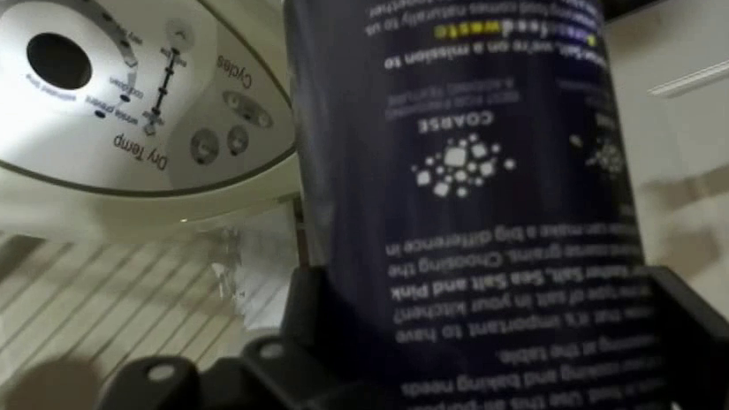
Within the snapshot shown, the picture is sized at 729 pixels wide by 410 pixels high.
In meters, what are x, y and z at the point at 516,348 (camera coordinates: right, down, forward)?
(0.029, 0.027, 0.122)

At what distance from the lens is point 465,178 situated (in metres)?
0.13

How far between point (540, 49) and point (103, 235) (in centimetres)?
30.6

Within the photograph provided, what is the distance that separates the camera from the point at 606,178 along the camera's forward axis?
139 millimetres

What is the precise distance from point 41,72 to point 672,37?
5.016 ft

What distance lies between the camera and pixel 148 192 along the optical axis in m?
0.38

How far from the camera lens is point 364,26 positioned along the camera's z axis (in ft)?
0.46

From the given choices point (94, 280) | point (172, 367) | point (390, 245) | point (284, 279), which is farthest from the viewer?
point (284, 279)

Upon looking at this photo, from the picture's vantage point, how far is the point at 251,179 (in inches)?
17.42

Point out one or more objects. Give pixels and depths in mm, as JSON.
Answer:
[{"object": "salt canister", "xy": [462, 112], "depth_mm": 132}]

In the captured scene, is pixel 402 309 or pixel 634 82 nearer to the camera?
pixel 402 309

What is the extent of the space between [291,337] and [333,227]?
3.1 centimetres

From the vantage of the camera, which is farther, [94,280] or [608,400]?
[94,280]

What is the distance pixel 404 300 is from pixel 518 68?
0.175 feet

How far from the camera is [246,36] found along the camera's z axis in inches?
16.62

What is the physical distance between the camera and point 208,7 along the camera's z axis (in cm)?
39.9

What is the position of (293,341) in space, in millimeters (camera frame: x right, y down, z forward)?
(-13, 25, 120)

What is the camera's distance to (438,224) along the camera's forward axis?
0.13 m
